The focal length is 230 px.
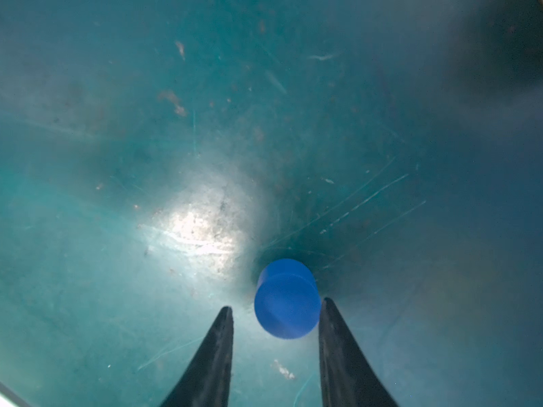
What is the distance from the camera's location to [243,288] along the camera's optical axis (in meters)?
0.12

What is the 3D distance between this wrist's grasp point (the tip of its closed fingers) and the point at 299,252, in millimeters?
34

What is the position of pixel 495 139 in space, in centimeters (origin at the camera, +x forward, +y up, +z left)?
(10.2, 2.6, -9.9)

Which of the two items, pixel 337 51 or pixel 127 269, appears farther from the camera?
pixel 127 269

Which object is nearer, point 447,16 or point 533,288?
point 447,16

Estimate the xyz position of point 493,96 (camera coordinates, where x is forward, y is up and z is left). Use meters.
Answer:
(0.099, 0.043, -0.096)

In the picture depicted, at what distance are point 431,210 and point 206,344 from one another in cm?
10.8

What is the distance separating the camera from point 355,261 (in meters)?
0.12

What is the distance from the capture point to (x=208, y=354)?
0.230 feet

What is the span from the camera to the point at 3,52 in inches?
4.16

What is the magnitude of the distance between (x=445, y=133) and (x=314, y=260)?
0.08m

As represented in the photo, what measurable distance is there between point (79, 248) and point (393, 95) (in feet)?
0.57

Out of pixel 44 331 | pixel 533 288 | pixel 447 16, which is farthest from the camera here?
pixel 44 331

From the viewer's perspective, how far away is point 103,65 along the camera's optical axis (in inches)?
4.10

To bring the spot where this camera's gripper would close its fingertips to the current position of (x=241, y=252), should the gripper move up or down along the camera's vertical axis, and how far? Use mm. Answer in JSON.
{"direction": "up", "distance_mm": 21}

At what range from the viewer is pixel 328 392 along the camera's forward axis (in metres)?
0.08

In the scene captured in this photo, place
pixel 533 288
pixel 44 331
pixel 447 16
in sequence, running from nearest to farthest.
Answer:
1. pixel 447 16
2. pixel 533 288
3. pixel 44 331

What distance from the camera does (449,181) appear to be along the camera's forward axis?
0.11m

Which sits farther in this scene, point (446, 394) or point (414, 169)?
point (446, 394)

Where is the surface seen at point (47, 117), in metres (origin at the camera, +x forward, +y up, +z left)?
(0.111, 0.041, 0.115)

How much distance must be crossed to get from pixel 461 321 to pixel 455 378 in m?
0.03

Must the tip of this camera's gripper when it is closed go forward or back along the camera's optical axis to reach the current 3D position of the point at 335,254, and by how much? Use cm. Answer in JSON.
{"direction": "forward", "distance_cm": 1.8}

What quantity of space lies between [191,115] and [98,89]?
0.05m

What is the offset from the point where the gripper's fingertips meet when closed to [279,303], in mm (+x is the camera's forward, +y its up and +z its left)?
(3, 4, -7)

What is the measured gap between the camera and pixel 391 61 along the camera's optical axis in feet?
0.32

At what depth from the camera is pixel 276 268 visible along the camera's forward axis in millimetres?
109

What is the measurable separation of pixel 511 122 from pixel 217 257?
147 mm
